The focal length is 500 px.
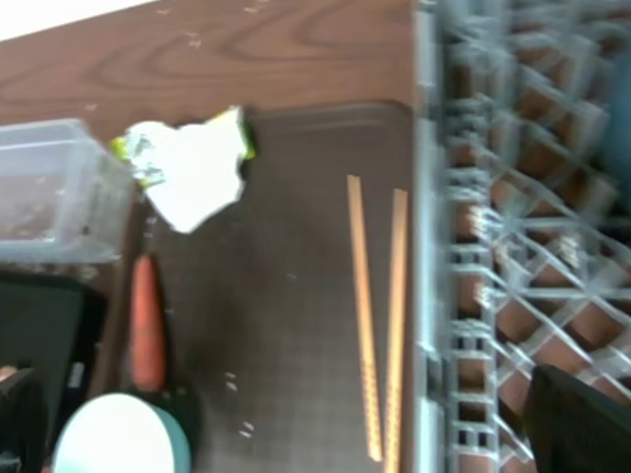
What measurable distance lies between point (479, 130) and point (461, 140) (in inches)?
0.67

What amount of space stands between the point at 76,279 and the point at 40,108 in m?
0.269

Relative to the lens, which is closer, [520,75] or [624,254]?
[624,254]

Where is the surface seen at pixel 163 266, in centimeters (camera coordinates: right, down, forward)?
(-15.5, 3.1, 49.8)

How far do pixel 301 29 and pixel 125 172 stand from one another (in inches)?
9.80

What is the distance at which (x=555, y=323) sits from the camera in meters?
0.364

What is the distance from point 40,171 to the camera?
586 mm

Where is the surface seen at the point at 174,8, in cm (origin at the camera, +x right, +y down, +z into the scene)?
(-18.1, -29.2, 61.7)

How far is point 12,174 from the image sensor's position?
601mm

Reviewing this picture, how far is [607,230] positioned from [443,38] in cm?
21.0

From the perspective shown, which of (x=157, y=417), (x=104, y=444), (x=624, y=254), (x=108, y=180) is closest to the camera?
(x=624, y=254)

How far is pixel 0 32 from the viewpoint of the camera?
0.711 m

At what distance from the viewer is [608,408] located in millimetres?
81

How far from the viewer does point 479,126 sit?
425 millimetres

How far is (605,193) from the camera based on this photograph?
321mm

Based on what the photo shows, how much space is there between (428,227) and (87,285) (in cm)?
34.7

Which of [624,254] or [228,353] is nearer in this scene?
[624,254]

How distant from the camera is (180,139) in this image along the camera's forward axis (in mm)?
488

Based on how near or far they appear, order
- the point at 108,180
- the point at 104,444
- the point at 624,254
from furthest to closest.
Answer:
the point at 108,180 > the point at 104,444 > the point at 624,254

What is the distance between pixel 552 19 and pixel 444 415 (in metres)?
0.343

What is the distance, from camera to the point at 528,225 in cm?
38.8

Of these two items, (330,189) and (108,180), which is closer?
(330,189)

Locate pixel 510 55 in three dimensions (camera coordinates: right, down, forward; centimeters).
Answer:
(17.1, -15.9, 43.8)
